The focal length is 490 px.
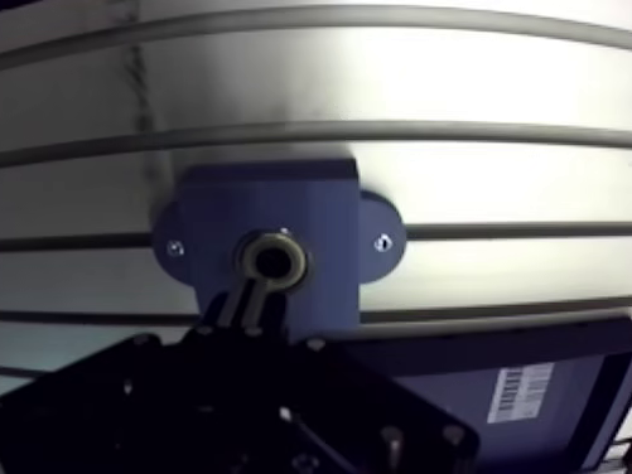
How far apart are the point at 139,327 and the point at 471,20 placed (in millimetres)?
231

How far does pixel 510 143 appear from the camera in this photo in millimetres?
203

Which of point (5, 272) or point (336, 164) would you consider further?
point (5, 272)

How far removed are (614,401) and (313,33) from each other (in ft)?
0.886

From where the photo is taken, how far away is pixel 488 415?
0.913ft

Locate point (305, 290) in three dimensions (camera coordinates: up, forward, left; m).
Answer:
(-0.023, 0.211, 0.004)

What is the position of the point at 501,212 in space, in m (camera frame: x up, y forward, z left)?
(0.012, 0.218, -0.088)

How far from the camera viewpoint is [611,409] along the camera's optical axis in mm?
251

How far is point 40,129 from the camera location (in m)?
0.202

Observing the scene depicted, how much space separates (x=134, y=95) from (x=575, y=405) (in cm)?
31.9

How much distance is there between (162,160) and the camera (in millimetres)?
211

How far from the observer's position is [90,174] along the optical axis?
0.702 feet

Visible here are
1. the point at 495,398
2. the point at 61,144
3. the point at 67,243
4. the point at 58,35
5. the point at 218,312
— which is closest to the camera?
the point at 218,312

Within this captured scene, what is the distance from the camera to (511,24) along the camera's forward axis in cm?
18.3

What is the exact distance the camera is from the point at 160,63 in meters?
0.190

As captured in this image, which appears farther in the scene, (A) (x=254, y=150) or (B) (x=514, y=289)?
(B) (x=514, y=289)

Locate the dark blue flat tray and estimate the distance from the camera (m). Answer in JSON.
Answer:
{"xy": [577, 356], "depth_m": 0.225}

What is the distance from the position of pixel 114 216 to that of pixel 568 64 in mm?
224
